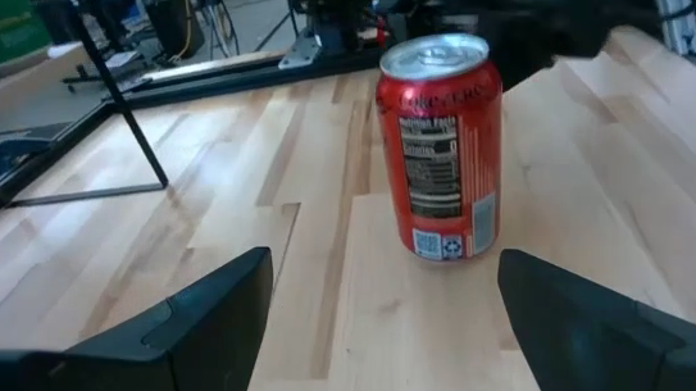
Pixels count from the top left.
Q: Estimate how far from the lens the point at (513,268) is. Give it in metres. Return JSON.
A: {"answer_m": 0.098}
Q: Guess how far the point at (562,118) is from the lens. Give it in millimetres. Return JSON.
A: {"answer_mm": 362}
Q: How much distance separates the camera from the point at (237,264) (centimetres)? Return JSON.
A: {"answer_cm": 9.4}
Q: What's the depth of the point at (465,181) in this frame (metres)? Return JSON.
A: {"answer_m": 0.212}
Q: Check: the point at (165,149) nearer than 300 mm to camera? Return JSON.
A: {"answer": false}
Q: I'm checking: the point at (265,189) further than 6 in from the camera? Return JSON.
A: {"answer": true}
